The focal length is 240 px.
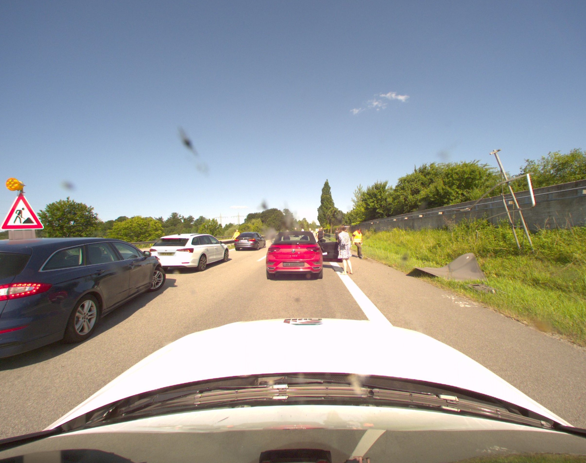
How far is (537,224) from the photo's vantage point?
27.8 feet

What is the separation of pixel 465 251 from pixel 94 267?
40.3 ft

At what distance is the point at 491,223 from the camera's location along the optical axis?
9304mm

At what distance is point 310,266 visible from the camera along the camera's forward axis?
6893 millimetres

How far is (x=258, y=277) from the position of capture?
7736 millimetres

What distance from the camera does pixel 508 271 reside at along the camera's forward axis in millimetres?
7062

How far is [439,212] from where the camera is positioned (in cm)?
1434

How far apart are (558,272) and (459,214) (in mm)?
7572

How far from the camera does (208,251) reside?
32.2 ft

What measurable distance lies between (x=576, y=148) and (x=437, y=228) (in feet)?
23.9

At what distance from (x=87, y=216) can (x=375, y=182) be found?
39.3 meters

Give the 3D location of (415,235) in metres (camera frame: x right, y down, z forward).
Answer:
(8.50, 0.25, 15.93)

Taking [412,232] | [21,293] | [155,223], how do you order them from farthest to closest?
[155,223] > [412,232] > [21,293]

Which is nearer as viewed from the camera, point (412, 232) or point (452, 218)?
point (452, 218)

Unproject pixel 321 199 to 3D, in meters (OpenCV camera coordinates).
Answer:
(7.98, -8.70, 64.68)

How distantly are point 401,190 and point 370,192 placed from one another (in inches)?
323

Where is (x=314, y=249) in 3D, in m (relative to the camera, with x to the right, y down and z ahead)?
(0.67, 0.53, 6.96)

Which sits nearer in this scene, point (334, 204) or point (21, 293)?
point (21, 293)

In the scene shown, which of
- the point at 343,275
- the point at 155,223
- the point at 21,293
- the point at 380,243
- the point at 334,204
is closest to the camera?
the point at 21,293

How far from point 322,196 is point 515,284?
59.3m

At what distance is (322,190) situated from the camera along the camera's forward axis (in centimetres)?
6501

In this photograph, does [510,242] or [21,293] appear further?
[510,242]

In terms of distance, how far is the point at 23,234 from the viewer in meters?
6.89
